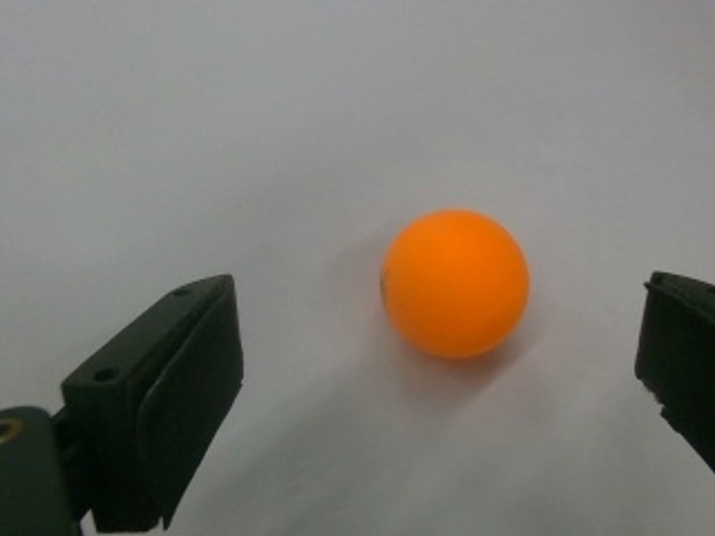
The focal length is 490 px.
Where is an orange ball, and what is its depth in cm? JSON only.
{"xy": [454, 273], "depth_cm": 11.8}
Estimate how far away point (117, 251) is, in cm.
15.4
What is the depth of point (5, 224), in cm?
15.5
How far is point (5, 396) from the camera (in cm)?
12.7
